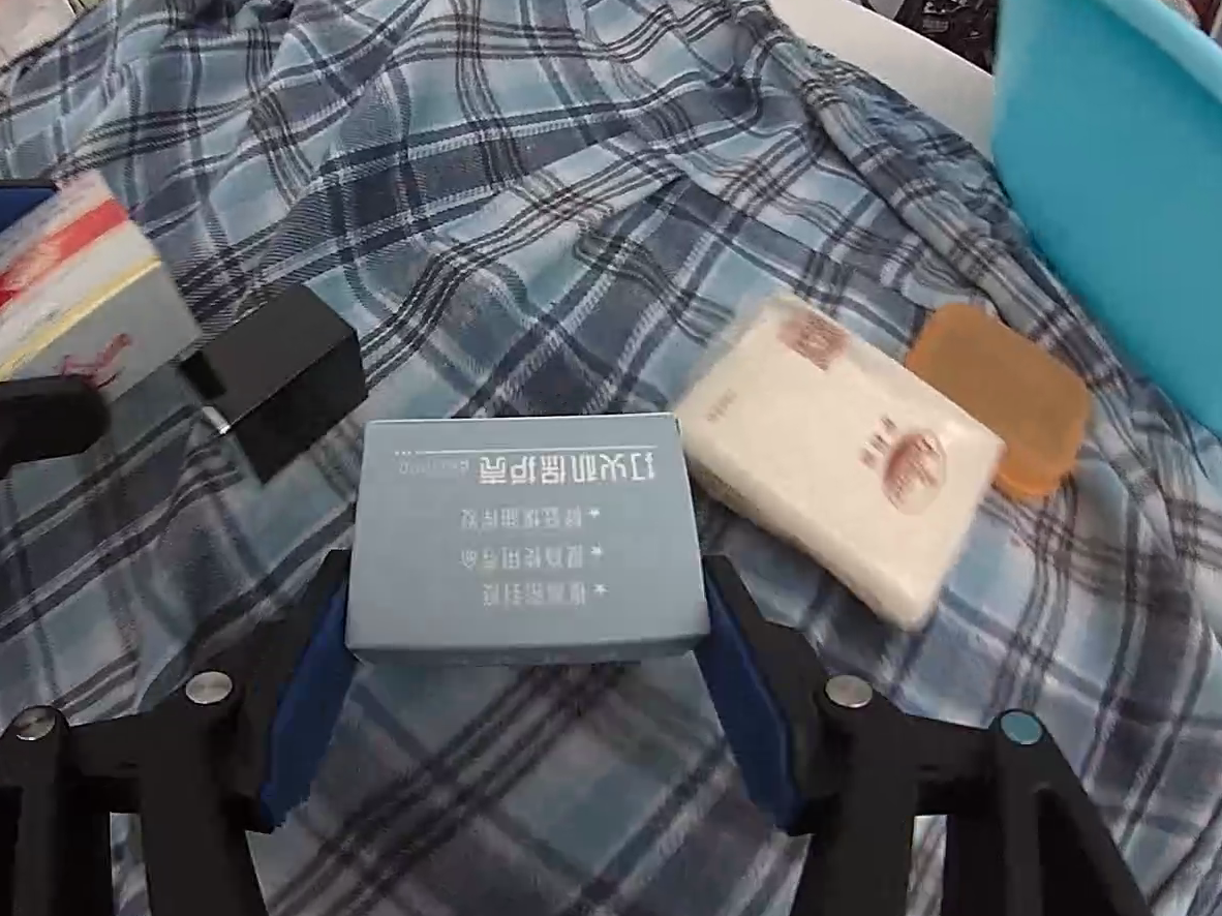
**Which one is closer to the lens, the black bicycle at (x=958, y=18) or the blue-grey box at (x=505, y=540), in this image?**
The blue-grey box

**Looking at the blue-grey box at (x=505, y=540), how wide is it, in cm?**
6.0 cm

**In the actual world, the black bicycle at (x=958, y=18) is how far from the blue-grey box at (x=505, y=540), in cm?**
172.1 cm

